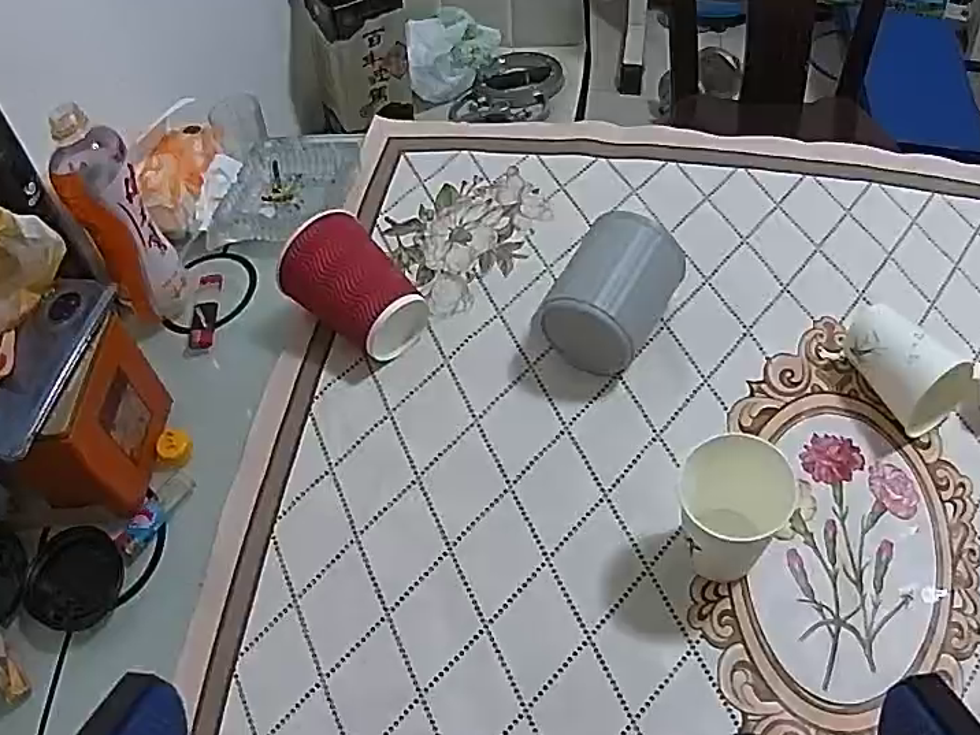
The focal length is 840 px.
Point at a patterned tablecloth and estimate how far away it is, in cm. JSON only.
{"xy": [468, 683], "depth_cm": 52.5}
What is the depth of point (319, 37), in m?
1.142
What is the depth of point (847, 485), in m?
0.583
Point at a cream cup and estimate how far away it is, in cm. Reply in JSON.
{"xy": [738, 505], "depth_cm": 50.8}
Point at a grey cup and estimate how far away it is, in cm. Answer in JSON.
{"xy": [612, 310], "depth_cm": 59.2}
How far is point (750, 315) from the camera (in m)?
0.673
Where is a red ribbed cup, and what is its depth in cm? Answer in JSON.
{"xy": [352, 282], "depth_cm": 63.1}
